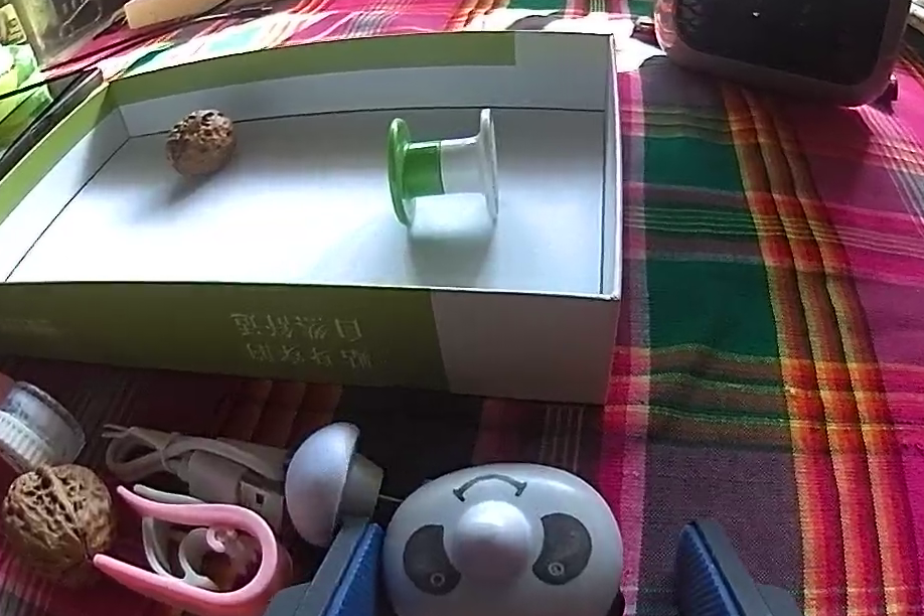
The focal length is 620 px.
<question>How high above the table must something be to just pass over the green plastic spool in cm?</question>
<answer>3.1 centimetres</answer>
